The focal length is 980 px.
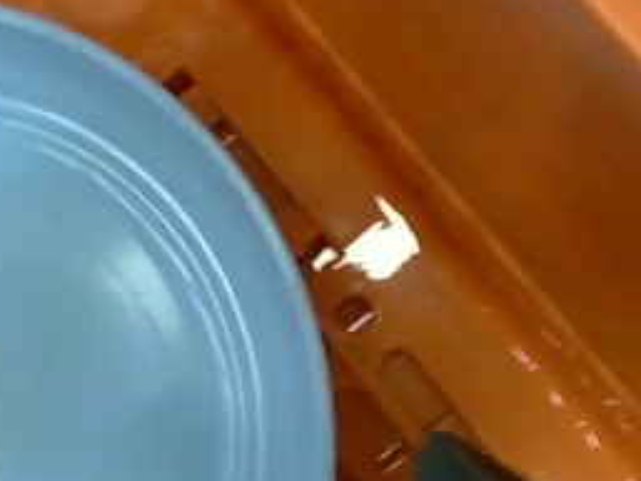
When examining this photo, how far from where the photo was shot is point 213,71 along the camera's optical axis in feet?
0.860

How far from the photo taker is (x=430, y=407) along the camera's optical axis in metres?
0.251

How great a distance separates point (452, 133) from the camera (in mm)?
193

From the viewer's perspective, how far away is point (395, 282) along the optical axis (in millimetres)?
254

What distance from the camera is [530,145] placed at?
0.163m

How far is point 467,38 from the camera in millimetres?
151

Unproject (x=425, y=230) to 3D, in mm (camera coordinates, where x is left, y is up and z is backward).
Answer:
(-26, 2, -253)

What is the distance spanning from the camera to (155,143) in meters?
0.216

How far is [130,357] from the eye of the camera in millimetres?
234

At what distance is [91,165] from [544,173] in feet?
0.351

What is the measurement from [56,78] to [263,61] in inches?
2.50

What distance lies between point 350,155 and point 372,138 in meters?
0.012

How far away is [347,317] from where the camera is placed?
25.4 cm

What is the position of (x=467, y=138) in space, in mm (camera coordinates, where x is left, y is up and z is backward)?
(-27, 18, -188)

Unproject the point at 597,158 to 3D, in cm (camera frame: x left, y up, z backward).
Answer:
(-3.8, 1.1, -14.2)

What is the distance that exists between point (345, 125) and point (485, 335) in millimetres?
64

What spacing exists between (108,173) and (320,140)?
0.199 feet
